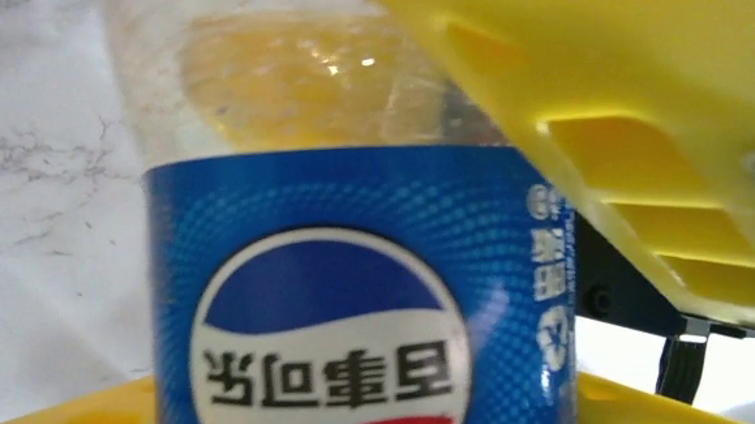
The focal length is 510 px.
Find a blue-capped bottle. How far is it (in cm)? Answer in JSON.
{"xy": [363, 258], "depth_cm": 5.2}
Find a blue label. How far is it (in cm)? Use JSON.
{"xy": [367, 376], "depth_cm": 5.2}
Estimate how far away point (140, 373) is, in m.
0.253
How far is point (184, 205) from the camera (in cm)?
5.8
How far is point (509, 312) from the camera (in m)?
0.057
